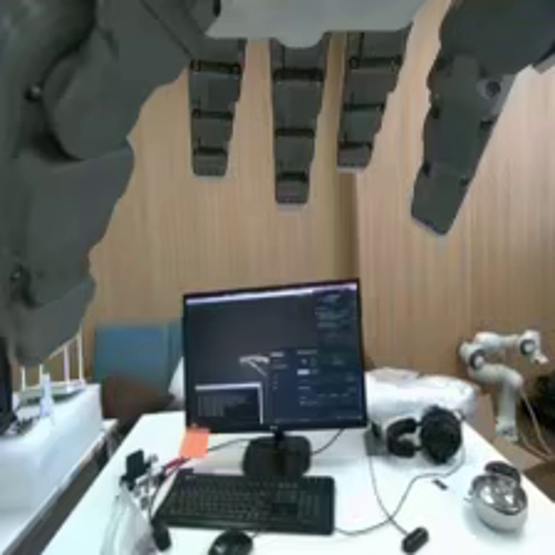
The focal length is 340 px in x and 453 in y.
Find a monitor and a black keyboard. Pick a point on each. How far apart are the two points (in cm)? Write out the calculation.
Monitor: at (281, 360), depth ≈ 100.6 cm
Black keyboard: at (305, 506), depth ≈ 81.8 cm
Offset in the image plane ≈ 24.1 cm
Depth offset = 100.6 − 81.8 = 18.8 cm
Straight-line distance = √(offset in the image plane² + depth offset²) = √(24.1² + 18.8²) = 30.6 cm
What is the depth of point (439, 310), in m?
2.520
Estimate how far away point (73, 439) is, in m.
1.074
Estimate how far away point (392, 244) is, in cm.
249.7
